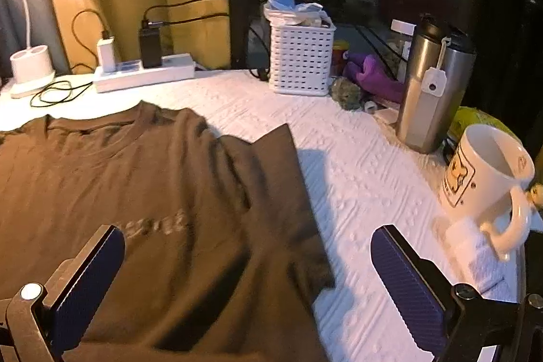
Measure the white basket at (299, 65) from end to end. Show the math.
Actual size ≈ 9.5 cm
Opposite edges: (270, 57), (331, 58)
Size in the image = √((331 - 270)² + (58 - 57)²) = 61 px
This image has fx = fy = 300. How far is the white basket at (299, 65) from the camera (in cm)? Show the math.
Distance = focal length · actual size / size in the image = 300 · 9.5 / 61 = 46.7 cm
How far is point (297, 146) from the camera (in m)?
0.364
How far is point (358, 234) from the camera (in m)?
0.254
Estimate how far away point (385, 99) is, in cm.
43.7
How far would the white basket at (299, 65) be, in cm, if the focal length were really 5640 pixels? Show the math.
Distance = focal length · actual size / size in the image = 5640 · 9.5 / 61 = 878.4 cm
